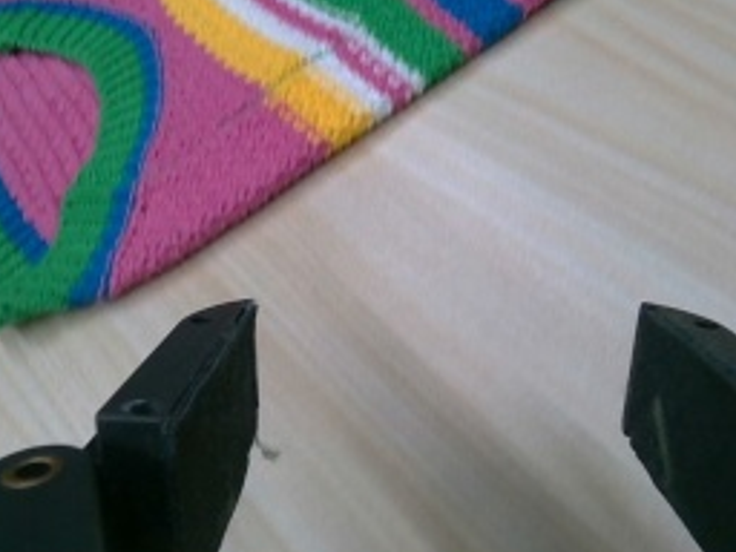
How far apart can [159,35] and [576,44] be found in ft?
0.417

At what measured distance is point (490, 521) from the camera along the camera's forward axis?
0.122m

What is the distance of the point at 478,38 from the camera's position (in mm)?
170

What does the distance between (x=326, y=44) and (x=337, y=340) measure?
0.287 ft

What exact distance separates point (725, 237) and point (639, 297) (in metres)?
0.024

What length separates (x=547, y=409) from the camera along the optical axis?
12.9cm

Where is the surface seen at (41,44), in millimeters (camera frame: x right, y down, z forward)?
(-110, -78, 214)

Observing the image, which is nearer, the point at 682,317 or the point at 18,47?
the point at 682,317

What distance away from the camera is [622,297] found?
0.444 feet

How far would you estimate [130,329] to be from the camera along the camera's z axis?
16.3cm

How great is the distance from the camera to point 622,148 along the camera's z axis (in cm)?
15.1

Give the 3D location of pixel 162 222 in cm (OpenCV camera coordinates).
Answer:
(-5.4, -1.4, 16.6)

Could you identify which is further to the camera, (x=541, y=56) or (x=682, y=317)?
(x=541, y=56)

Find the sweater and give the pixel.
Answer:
[191,110]

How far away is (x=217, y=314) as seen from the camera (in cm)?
9.3

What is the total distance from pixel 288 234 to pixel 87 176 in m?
0.065

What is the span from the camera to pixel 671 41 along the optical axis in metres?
0.161

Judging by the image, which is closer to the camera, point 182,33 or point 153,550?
point 153,550
